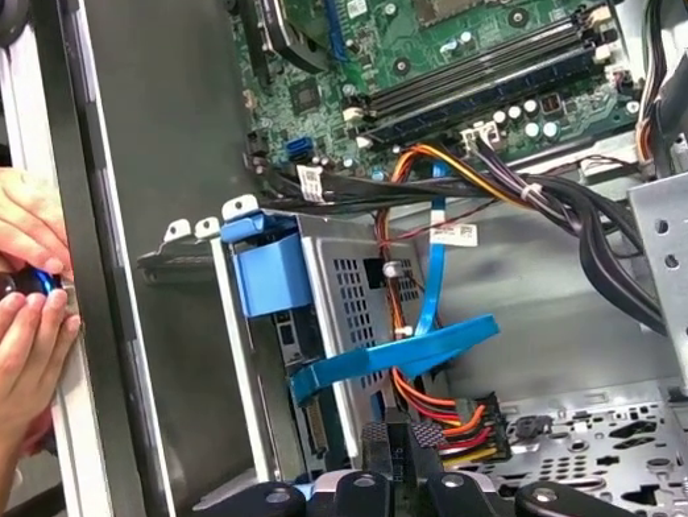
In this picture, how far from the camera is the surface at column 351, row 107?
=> 13.0 in
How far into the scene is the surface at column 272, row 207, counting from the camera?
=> 12.1 in
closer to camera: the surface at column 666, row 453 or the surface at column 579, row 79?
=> The surface at column 666, row 453
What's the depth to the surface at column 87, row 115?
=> 9.4 in
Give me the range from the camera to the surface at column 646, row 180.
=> 9.8 in
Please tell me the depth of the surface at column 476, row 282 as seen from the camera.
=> 13.0 in
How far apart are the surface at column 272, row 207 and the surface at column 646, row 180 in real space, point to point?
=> 7.9 in
